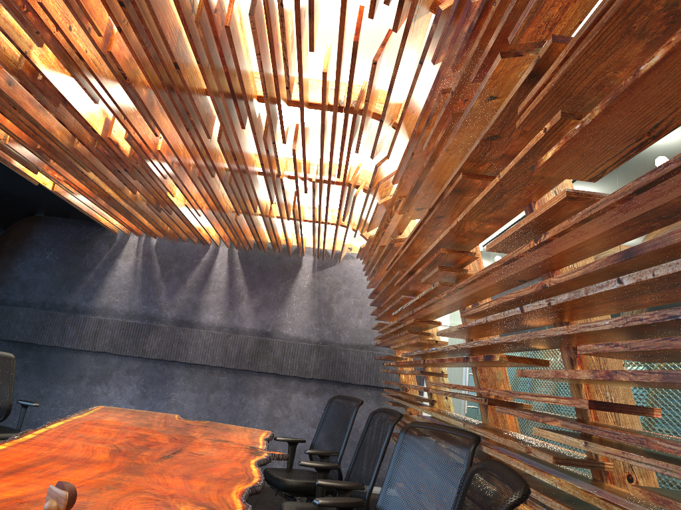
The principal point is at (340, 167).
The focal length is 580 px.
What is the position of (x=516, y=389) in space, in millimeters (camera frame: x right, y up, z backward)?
(1566, -1978, -5193)

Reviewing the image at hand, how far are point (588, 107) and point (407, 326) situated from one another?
320cm

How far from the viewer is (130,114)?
412 cm

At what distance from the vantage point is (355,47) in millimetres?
2835

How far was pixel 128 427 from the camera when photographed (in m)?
4.60

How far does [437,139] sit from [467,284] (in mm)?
728

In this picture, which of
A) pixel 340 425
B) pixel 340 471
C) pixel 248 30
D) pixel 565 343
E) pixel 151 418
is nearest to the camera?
pixel 565 343

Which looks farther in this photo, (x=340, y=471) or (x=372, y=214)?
(x=372, y=214)

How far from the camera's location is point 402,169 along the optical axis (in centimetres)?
392

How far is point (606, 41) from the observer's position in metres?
1.37

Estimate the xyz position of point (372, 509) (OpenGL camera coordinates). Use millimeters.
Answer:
(366, -3883, -6625)

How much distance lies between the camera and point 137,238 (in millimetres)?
8505

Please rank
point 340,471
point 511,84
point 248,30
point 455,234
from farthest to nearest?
point 340,471
point 248,30
point 455,234
point 511,84

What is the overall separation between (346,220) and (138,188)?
8.00 ft

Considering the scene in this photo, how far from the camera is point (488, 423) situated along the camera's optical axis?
329cm

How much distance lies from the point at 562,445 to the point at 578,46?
3637 mm

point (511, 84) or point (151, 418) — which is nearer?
point (511, 84)

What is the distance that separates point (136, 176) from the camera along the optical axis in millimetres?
5412

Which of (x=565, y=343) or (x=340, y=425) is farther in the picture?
(x=340, y=425)

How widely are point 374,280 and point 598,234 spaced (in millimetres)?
4910

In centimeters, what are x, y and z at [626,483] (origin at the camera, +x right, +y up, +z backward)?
(97, -107, -197)

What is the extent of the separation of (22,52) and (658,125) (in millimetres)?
3232

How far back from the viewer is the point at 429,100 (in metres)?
2.90
